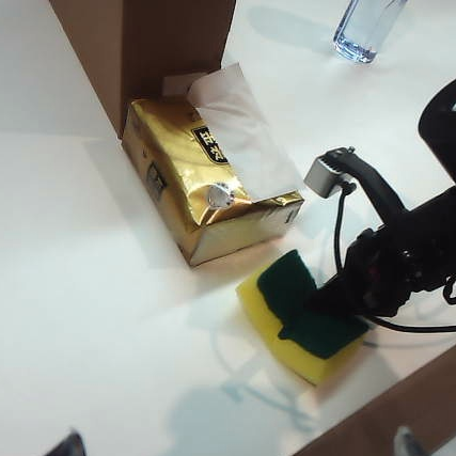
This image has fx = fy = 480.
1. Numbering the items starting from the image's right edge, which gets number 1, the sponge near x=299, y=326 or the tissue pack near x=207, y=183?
the sponge
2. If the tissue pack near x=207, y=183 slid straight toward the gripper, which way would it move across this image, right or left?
right
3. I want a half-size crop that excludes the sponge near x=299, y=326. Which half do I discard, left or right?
right
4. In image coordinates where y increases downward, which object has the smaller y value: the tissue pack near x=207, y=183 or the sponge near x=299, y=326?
the tissue pack
